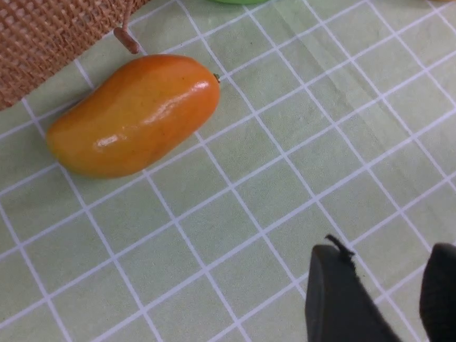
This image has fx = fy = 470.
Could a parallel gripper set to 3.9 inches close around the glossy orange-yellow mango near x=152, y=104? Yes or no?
yes
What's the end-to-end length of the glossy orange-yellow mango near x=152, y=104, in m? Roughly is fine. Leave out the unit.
0.11
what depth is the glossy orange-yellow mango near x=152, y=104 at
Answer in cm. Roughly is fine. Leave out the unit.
29
